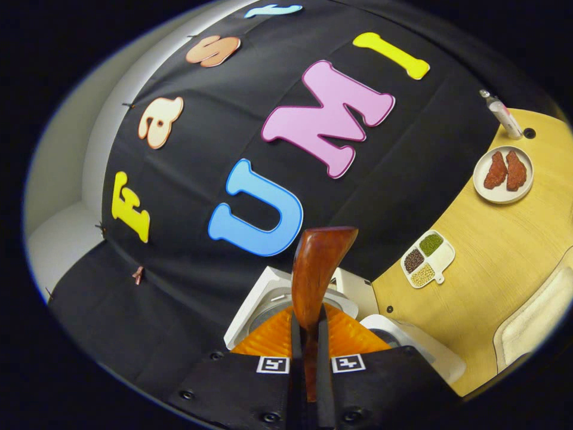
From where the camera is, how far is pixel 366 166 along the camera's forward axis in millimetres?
512

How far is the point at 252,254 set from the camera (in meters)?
0.66

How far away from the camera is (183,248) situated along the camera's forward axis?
66.7cm

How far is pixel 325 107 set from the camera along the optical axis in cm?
46.8

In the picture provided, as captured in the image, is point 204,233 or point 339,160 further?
point 204,233

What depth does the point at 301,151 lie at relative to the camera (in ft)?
1.75

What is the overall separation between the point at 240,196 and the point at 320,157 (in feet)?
0.95

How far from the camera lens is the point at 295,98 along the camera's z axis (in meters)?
0.47

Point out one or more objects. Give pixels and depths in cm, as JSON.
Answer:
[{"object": "brown wooden spoon", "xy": [315, 275], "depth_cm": 9.6}]

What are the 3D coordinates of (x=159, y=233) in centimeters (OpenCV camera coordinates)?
(-53.5, 8.1, 66.5)

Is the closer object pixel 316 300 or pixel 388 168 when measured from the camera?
pixel 316 300

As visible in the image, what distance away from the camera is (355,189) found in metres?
0.54

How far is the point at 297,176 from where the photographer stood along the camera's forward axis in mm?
561

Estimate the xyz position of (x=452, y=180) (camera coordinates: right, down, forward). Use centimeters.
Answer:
(56.0, -14.1, 45.5)

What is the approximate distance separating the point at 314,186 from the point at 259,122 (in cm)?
28.4

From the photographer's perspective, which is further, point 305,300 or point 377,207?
point 377,207

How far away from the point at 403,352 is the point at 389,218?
1.894ft

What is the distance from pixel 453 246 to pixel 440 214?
220 mm
